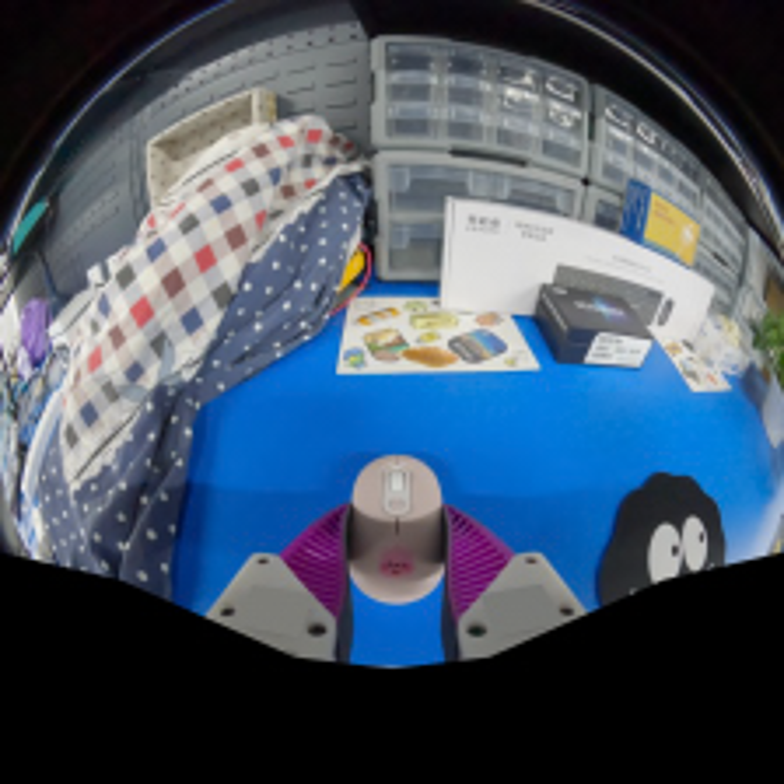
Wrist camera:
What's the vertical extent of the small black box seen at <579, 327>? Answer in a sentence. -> Its top is 5.5 cm up.
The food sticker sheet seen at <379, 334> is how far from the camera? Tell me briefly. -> 34.6 cm.
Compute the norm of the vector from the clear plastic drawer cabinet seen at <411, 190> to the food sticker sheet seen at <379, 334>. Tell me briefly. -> About 19.0 cm, straight-line.
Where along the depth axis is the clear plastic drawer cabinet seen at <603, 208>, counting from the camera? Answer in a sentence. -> That's 29.5 cm.
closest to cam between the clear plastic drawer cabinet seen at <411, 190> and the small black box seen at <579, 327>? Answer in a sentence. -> The small black box is closer.
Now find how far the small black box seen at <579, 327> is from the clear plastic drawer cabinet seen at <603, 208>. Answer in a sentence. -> My estimate is 22.2 cm.
